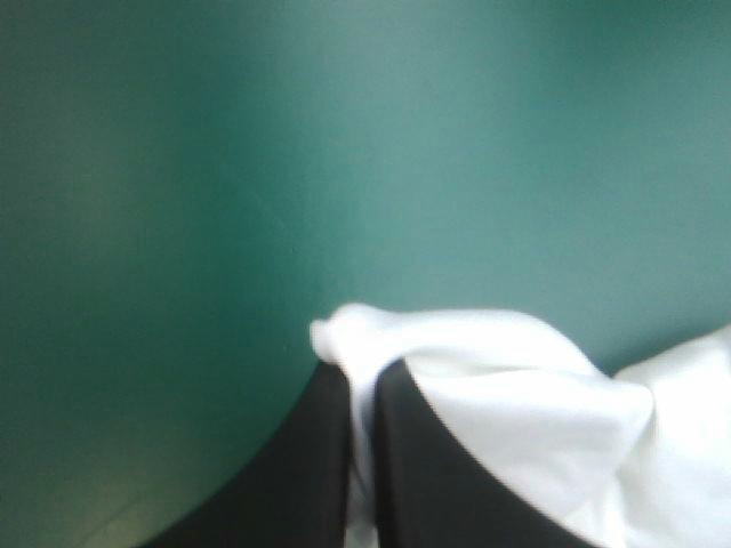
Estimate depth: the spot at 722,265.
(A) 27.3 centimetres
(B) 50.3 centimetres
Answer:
A
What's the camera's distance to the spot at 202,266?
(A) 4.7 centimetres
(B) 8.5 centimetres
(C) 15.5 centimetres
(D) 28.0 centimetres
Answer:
D
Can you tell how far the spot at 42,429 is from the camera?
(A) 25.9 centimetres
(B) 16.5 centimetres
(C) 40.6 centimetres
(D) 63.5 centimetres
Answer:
A
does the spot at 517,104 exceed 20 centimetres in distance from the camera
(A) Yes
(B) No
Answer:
A
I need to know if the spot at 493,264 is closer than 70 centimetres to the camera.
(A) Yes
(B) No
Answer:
A
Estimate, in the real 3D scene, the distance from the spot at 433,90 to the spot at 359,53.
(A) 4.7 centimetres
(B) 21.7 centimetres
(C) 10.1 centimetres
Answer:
A
